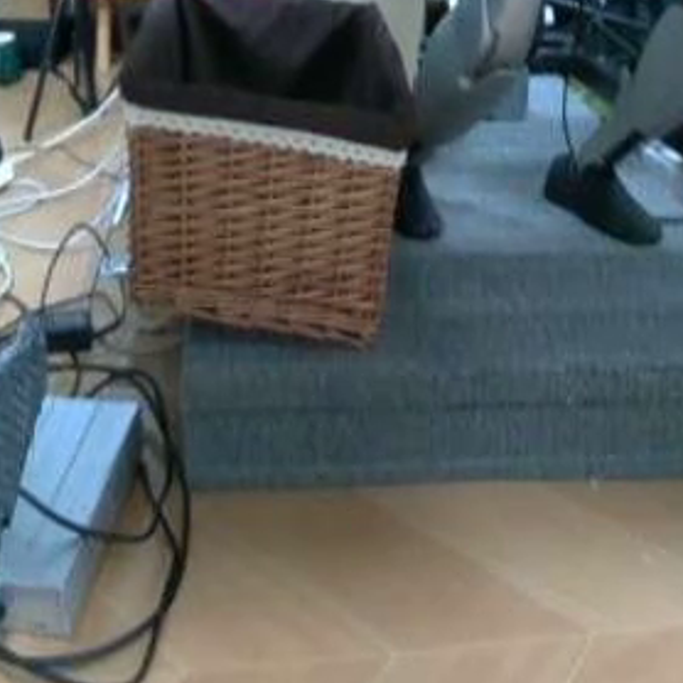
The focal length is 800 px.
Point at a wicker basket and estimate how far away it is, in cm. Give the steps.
Location: (259, 219)
Edges: (133, 186), (398, 173)
Apparent span = √((398 - 133)² + (186 - 173)²) = 265 px
True span ≈ 28.7 cm
Distance from the camera = focal length × true span / apparent span = 800 × 28.7 / 265 = 86.6 cm
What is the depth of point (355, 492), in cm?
93.0
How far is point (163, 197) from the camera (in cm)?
86.4
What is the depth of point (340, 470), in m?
0.93
